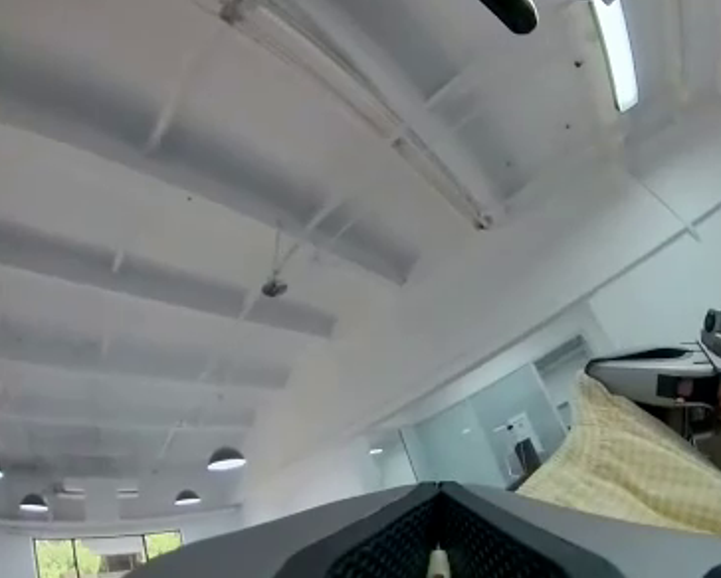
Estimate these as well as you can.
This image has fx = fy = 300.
Estimate the distance between the camera and pixel x=333, y=254. [meters] Reply in plain English.
Pixel x=333, y=254 sits about 3.16 m away.
Estimate the distance between the camera and pixel x=698, y=232. [meters] Reply in plain English.
Pixel x=698, y=232 sits about 1.60 m away.
Estimate the distance between the camera and pixel x=183, y=363. [meters] Reply in plain English.
Pixel x=183, y=363 sits about 4.26 m away.
Estimate the distance between the camera and pixel x=387, y=329. [meters] Reply in plain English.
Pixel x=387, y=329 sits about 3.93 m away.
Estimate the distance between the camera and pixel x=331, y=198. [meters] Reply in plain English.
Pixel x=331, y=198 sits about 2.61 m away.
Estimate the distance between the camera and pixel x=169, y=327. [meters] Reply in plain English.
Pixel x=169, y=327 sits about 3.67 m away.
How much distance separates the camera from pixel x=424, y=135 in meters? Reply in plain English.
2.24 m.
